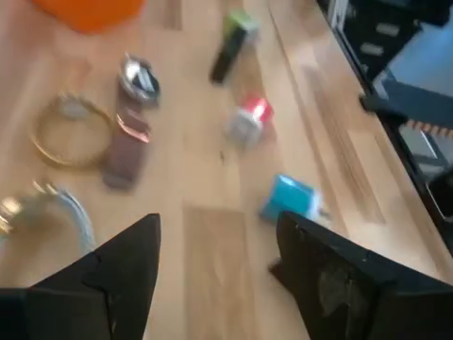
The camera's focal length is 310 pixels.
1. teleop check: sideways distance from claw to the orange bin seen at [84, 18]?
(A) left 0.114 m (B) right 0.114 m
A
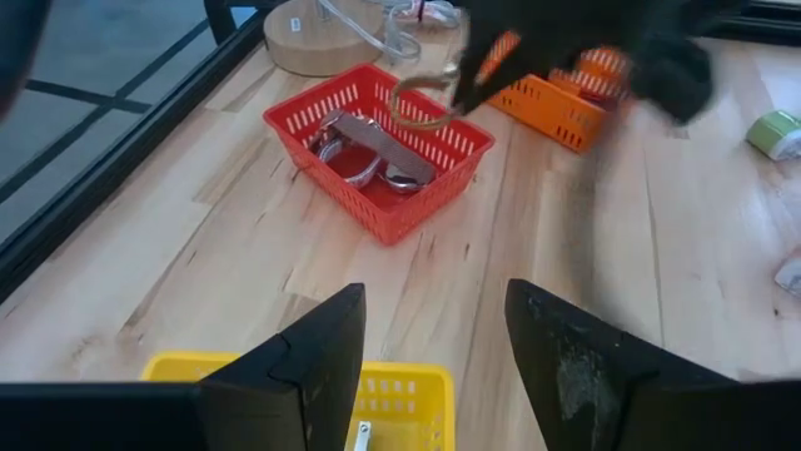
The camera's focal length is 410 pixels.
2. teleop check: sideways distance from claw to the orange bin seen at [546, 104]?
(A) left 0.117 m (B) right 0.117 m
B
